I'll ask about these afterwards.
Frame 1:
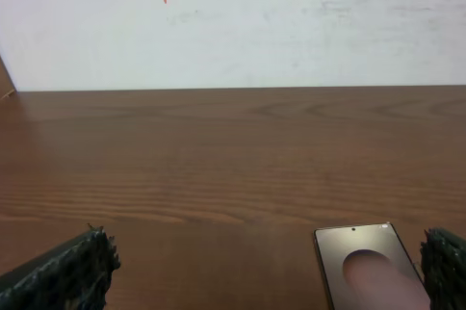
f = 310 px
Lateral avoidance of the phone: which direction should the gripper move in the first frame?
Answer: left
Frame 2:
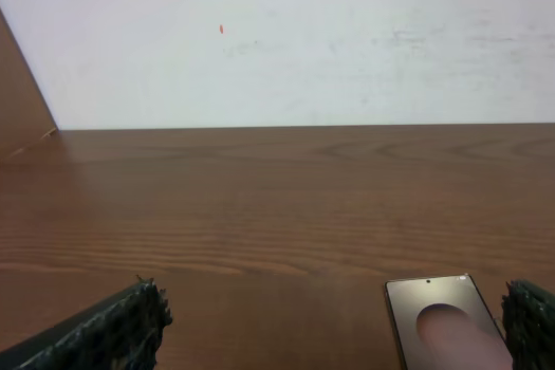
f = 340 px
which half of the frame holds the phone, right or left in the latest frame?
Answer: right
